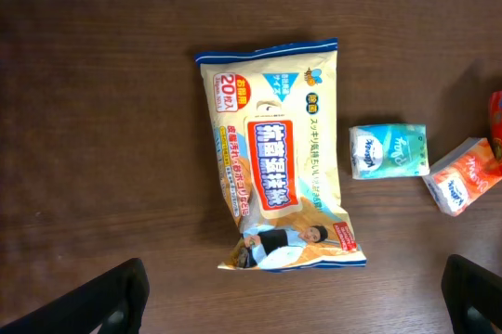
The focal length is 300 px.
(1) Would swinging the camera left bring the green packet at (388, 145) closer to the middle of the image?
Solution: no
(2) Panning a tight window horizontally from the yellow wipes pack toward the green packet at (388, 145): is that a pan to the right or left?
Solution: right
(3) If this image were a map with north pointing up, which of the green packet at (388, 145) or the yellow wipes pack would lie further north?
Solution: the yellow wipes pack
